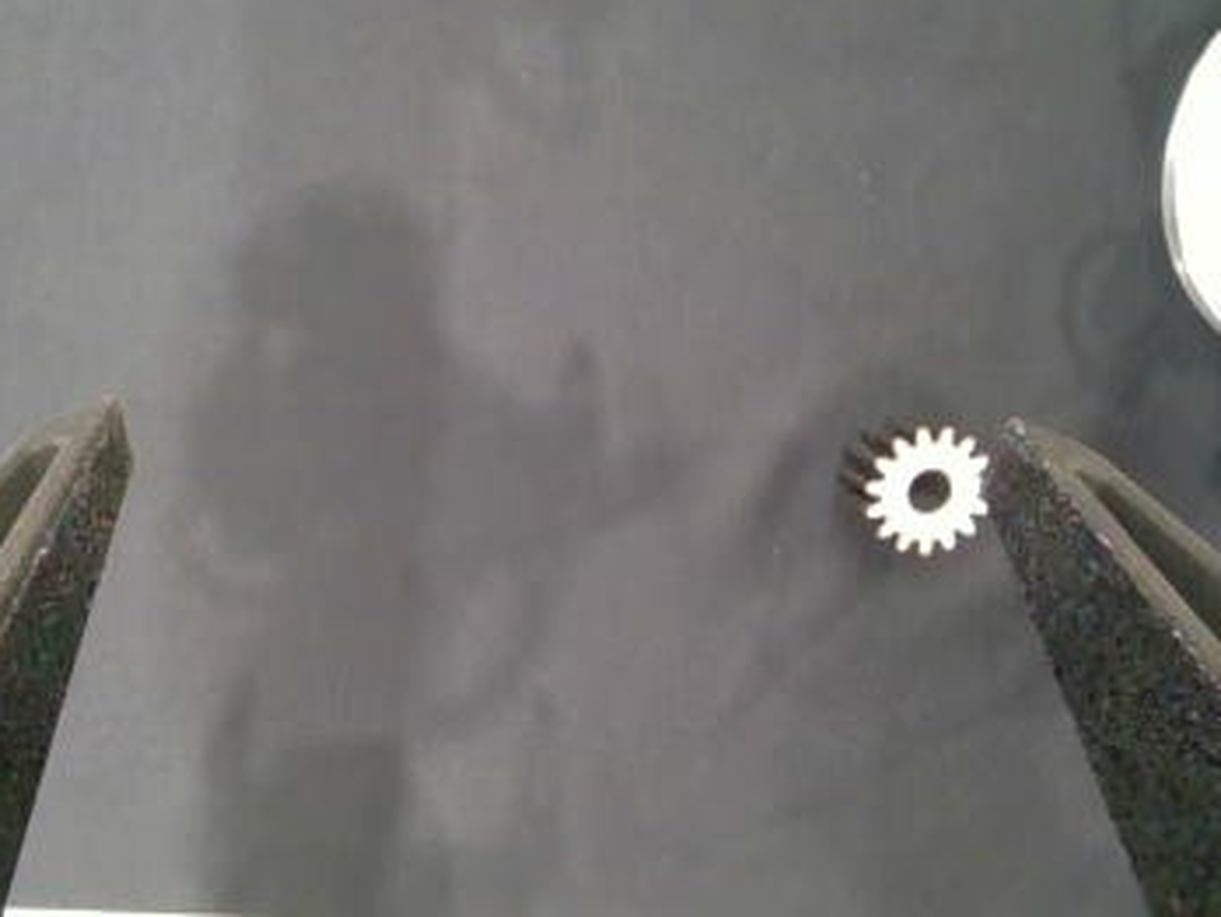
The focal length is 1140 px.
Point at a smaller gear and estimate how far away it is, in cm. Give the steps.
Pixel: (911, 477)
Opposite edges: (909, 550), (916, 431)
Size in pixels = sqrt((916 - 909)^2 + (550 - 431)^2) = 119 px
Physical size: about 3.9 cm
Distance from the camera = focal length * physical size / size in pixels = 1140 * 3.9 / 119 = 37.4 cm
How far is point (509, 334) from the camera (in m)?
0.369
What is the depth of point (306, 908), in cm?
41.0
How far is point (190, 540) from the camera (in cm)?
37.7
